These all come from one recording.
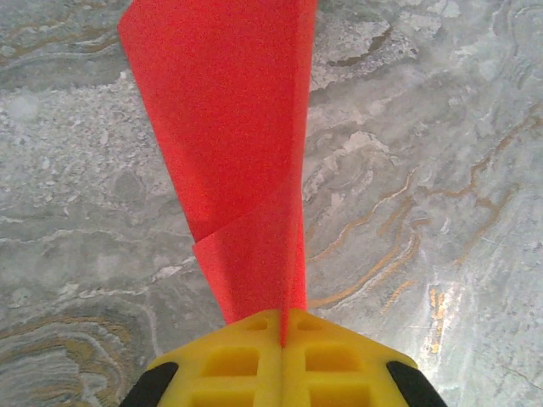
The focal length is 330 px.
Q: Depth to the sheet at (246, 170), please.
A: approximately 129 mm
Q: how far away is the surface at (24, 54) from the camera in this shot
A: approximately 137 mm
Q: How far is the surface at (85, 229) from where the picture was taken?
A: approximately 119 mm
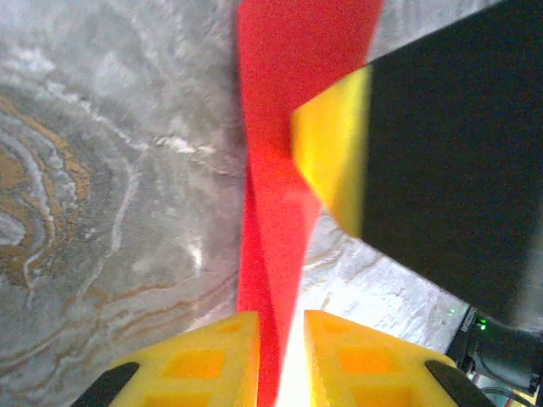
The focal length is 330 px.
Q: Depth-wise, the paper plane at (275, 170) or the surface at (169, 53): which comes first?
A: the surface at (169, 53)
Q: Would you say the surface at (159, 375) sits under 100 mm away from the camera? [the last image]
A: yes
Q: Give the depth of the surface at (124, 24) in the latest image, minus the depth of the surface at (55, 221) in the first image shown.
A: -48 mm
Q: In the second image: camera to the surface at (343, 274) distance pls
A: approximately 156 mm
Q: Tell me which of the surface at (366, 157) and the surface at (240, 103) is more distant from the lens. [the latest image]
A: the surface at (240, 103)
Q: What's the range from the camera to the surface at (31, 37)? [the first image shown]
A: approximately 140 mm
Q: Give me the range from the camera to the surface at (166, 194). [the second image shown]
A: approximately 84 mm
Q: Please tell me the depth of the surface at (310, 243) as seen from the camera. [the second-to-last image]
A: approximately 125 mm
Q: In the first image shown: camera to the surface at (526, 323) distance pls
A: approximately 123 mm
